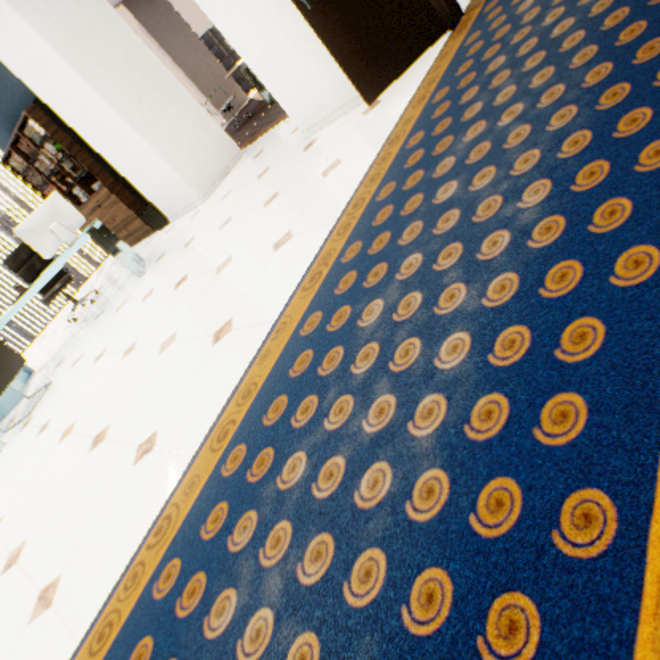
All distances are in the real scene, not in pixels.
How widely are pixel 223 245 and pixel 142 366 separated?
1270mm

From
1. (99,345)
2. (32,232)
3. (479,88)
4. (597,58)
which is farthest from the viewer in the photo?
(32,232)

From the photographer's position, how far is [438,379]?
147 centimetres

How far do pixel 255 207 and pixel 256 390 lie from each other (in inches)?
102

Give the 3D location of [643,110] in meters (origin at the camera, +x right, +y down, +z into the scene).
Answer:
(1.00, -0.71, 1.67)

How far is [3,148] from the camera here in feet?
27.2

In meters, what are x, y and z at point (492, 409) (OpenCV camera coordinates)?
(0.40, 0.20, 1.27)

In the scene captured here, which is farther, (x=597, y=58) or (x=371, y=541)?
(x=597, y=58)

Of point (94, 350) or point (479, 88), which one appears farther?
point (94, 350)

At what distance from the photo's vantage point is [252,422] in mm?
1998

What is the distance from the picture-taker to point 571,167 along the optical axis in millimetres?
1718

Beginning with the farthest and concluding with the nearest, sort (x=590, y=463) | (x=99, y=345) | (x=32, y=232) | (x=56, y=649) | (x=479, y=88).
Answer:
(x=32, y=232)
(x=99, y=345)
(x=479, y=88)
(x=56, y=649)
(x=590, y=463)

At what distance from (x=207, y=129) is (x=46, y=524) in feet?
17.1

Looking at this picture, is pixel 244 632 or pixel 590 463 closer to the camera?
pixel 590 463

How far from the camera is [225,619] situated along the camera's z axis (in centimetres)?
140

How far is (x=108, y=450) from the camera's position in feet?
9.38

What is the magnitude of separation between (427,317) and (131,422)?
6.58 feet

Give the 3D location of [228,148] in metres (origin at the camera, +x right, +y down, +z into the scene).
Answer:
(-1.35, -2.39, 6.65)

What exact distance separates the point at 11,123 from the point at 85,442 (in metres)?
6.66

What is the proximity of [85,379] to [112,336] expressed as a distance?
56 centimetres

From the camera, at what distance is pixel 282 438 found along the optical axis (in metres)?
1.79

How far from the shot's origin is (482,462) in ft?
3.91

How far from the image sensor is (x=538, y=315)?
138cm
